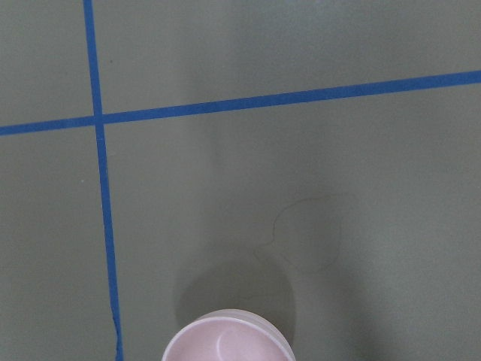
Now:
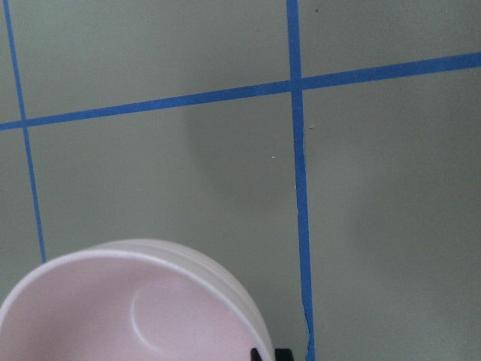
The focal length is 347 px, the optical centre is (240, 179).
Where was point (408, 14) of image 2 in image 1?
[176, 70]
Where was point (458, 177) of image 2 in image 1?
[216, 194]
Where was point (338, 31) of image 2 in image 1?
[128, 78]
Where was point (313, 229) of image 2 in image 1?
[118, 241]
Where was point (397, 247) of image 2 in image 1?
[181, 252]
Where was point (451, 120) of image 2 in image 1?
[209, 151]
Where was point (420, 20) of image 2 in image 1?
[184, 75]
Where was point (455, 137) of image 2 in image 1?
[212, 163]
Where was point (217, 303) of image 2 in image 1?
out of view
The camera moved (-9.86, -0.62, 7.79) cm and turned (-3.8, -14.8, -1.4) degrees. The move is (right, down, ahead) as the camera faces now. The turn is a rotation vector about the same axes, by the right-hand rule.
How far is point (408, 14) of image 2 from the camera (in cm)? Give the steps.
In image 1: (176, 70)
Lens distortion: small
Without the rotation = (176, 70) rotated by (3.8, 14.8, 1.4) degrees = (269, 45)
Shift in x = 269 - 408 = -139 px
Pixels from centre = 269 - 240 = 29 px
Depth = (focal length · move right - pixels from centre · move ahead) / shift = (347 · (-9.86) - 29 · 7.79) / (-139) = (-3421.42 - 225.91) / (-139) = -3647.33 / (-139) = 26.2 cm
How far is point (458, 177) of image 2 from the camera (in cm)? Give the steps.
In image 1: (216, 194)
Lens distortion: small
Without the rotation = (216, 194) rotated by (3.8, 14.8, 1.4) degrees = (306, 171)
Shift in x = 306 - 458 = -152 px
Pixels from centre = 306 - 240 = 66 px
Depth = (focal length · move right - pixels from centre · move ahead) / shift = (347 · (-9.86) - 66 · 7.79) / (-152) = (-3421.42 - 514.14) / (-152) = -3935.56 / (-152) = 25.9 cm
